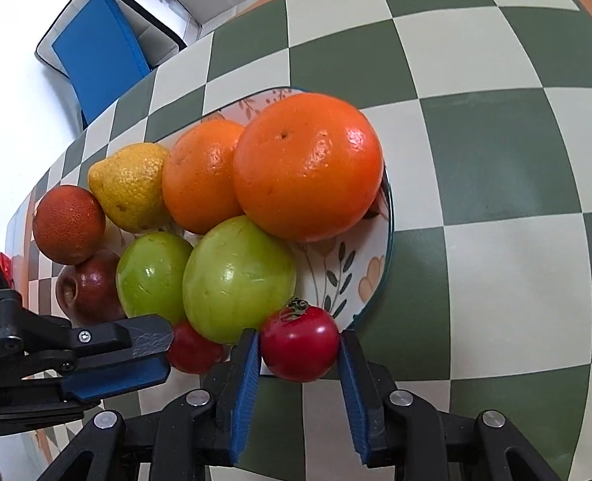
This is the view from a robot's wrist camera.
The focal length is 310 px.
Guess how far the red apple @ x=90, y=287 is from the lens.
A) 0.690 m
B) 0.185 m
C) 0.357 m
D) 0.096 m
B) 0.185 m
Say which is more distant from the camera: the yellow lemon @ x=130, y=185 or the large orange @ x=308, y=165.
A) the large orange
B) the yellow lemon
B) the yellow lemon
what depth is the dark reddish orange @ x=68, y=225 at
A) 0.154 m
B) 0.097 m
A) 0.154 m
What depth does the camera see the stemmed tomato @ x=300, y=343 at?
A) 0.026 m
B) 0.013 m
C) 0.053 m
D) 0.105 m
D) 0.105 m
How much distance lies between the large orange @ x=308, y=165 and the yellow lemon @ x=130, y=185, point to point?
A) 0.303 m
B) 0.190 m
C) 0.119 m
C) 0.119 m
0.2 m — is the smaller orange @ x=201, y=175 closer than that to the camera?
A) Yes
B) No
A) Yes
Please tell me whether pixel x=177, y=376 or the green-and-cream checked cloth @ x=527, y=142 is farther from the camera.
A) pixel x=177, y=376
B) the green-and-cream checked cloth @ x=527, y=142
A) pixel x=177, y=376
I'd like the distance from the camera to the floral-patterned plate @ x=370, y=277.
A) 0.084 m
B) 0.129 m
B) 0.129 m
